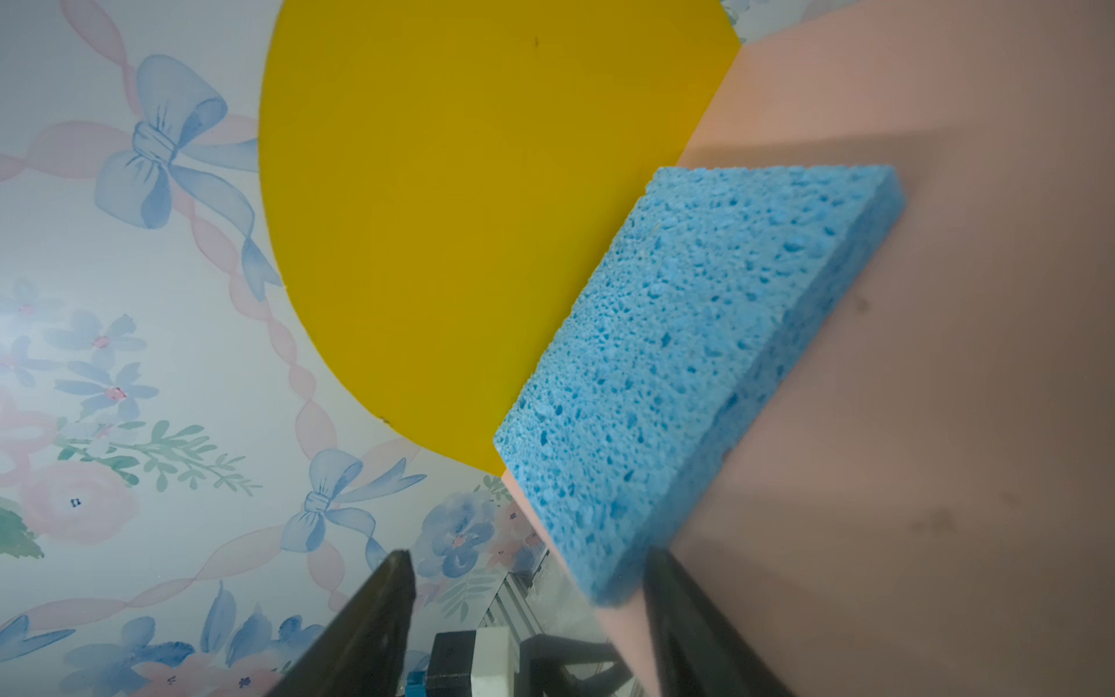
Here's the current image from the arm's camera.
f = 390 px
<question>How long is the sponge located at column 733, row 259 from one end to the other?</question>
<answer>About 0.118 m.</answer>
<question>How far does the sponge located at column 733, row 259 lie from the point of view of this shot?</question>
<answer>About 0.107 m.</answer>
